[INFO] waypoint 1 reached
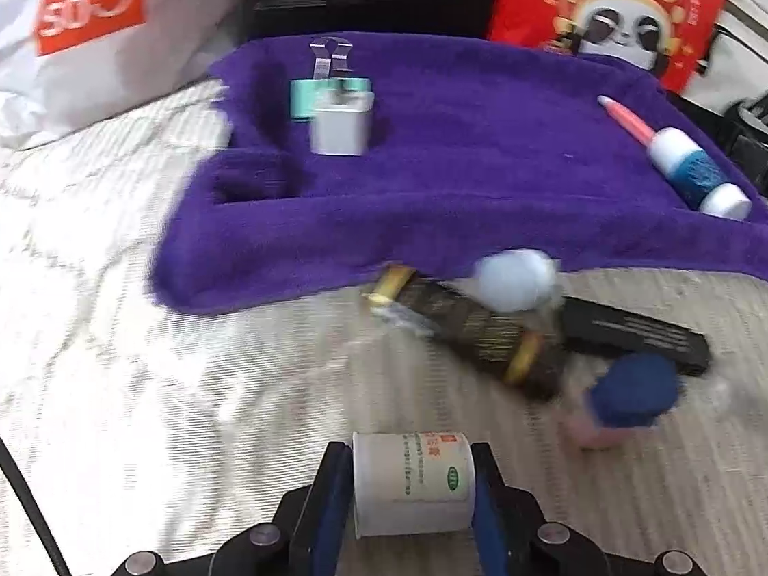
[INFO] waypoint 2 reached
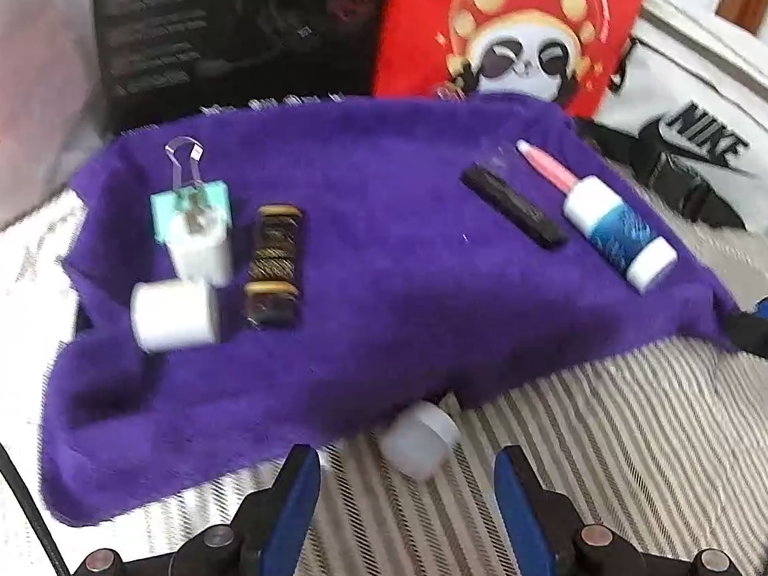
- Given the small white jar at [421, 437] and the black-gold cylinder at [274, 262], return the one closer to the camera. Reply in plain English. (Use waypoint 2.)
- The small white jar sits closer.
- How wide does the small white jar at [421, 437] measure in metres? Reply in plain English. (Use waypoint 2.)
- roughly 0.03 m
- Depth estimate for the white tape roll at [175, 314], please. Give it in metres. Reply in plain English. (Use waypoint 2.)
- Looks like 0.14 m.
